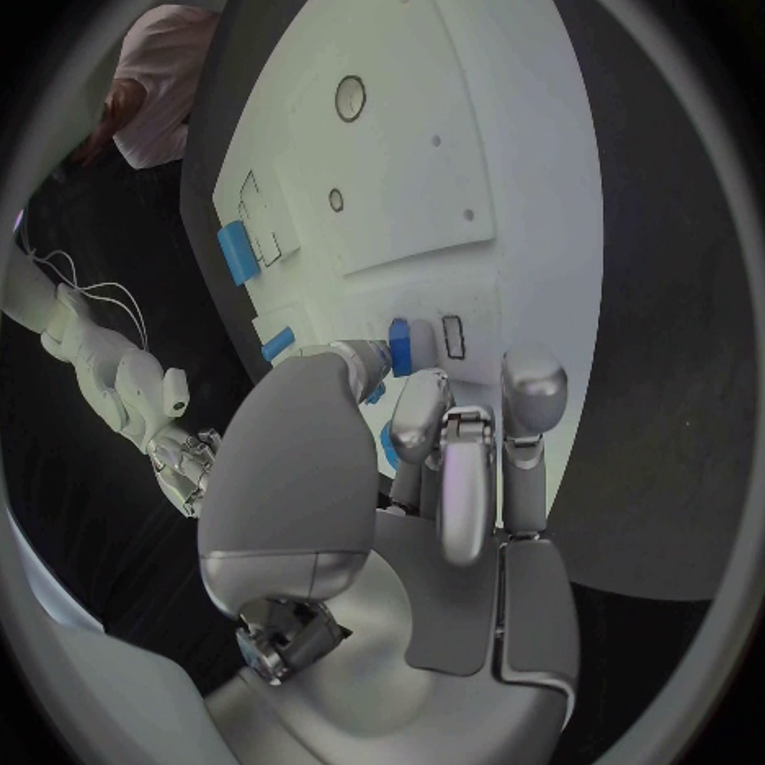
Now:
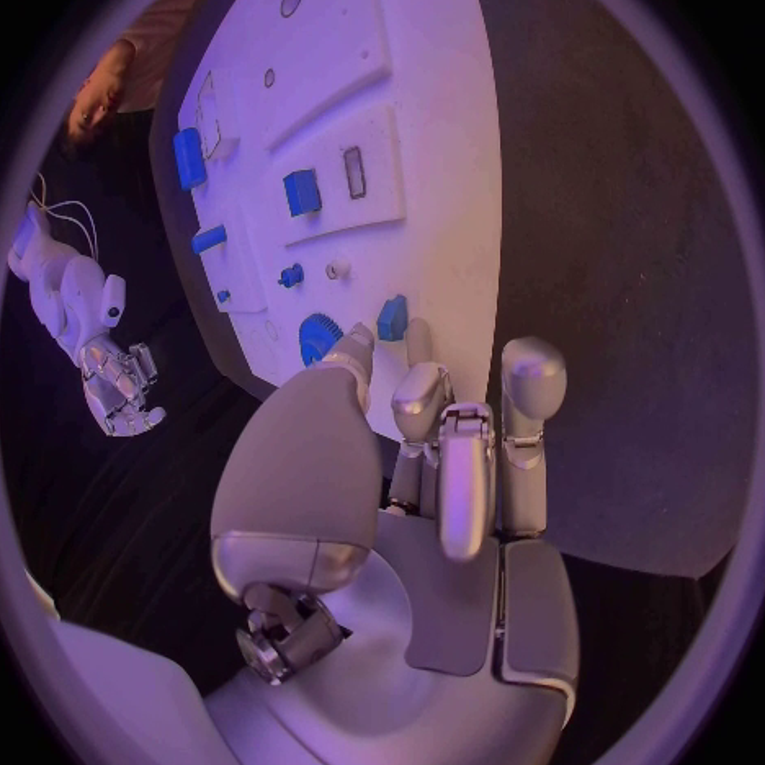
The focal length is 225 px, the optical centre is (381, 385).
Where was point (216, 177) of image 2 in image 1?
[273, 275]
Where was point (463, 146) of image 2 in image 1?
[562, 332]
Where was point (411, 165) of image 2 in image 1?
[510, 339]
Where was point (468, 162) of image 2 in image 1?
[564, 346]
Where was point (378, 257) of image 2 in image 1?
[469, 399]
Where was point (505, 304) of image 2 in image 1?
[577, 444]
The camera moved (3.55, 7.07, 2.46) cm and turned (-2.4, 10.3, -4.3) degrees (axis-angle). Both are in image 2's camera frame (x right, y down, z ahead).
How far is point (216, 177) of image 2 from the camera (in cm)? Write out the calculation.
Match in image 1: (273, 275)
Lens distortion: too large to triangulate
Estimated depth ≈ 17.1 cm
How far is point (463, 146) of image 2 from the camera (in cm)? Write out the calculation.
Match in image 1: (562, 332)
Lens distortion: too large to triangulate
Estimated depth ≈ 7.8 cm
